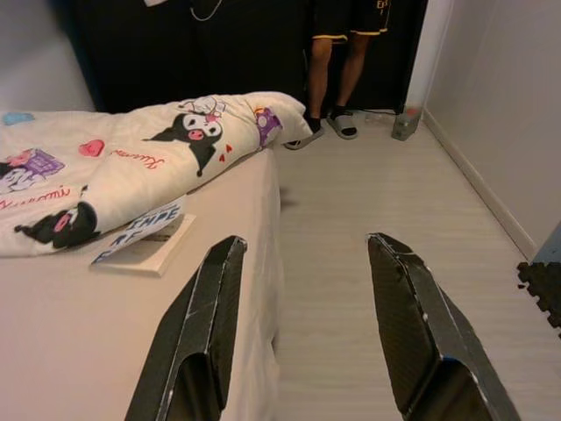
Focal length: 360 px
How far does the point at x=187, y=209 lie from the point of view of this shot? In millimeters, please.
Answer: approximately 847 millimeters
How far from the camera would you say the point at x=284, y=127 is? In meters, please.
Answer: approximately 1.084 meters
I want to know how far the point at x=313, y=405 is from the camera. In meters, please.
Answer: approximately 0.874 meters
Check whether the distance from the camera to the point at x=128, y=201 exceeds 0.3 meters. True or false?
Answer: true
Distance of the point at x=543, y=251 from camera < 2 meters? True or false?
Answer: true
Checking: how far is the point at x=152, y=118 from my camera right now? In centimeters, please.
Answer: approximately 101.2 centimeters
